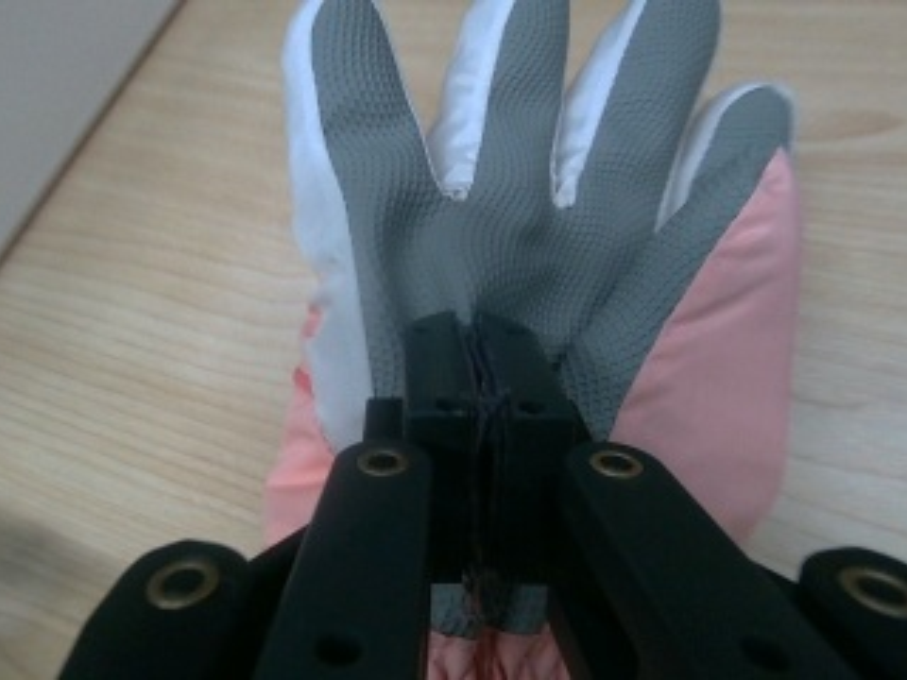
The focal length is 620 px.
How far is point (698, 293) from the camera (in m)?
0.13
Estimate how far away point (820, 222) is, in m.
0.17
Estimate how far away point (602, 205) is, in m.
0.14
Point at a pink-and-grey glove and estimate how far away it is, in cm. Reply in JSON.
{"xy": [585, 216], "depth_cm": 13.5}
